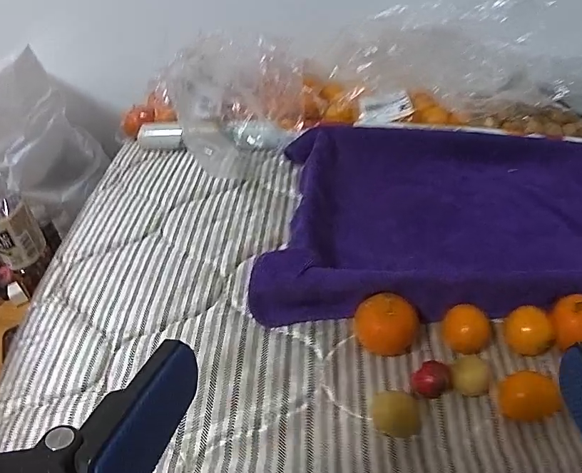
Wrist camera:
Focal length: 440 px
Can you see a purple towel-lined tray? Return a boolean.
true

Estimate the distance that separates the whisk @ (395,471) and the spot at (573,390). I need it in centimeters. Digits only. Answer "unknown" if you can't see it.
unknown

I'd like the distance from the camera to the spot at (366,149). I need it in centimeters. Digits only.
42

